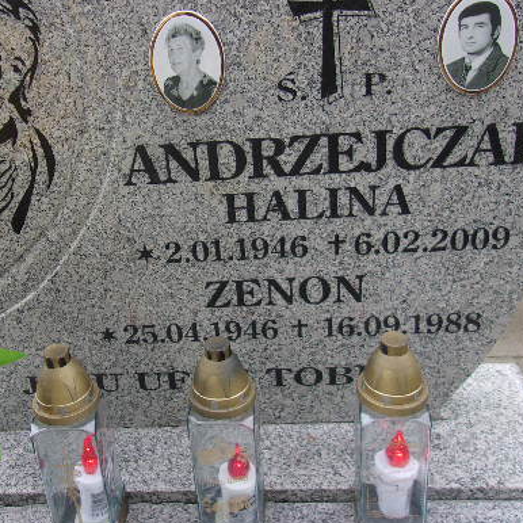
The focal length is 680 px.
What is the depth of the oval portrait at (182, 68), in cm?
97.1
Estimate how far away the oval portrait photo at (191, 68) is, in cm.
97.1
